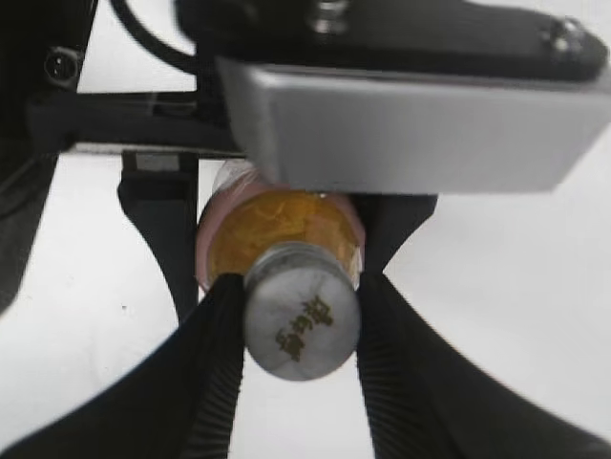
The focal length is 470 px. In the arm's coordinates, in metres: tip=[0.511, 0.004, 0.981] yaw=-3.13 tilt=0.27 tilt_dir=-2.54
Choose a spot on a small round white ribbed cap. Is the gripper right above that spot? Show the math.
Small round white ribbed cap: pixel (301, 323)
Spot straight below the gripper: (303, 310)
Error right in the image ≈ -0.003 m
Error up in the image ≈ 0.002 m
Image right, in the arm's axes = (cos(yaw), sin(yaw)) = (cos(-3.13), sin(-3.13)) = (-1.000, -0.012)
Image up, in the arm's axes = (-sin(yaw), cos(yaw)) = (0.012, -1.000)
Move = error right · image right + error up · image up = -0.003 · (-1.000, -0.012) + 0.002 · (0.012, -1.000) = (0.003, -0.002) m
Target = tip + move = (0.511, 0.004) + (0.003, -0.002) = (0.514, 0.002) m
Length of the move = √(0.003² + (-0.002)²) = 0.004 m
Lined up (within 0.02 m)? 0.004 < 0.02, so yes
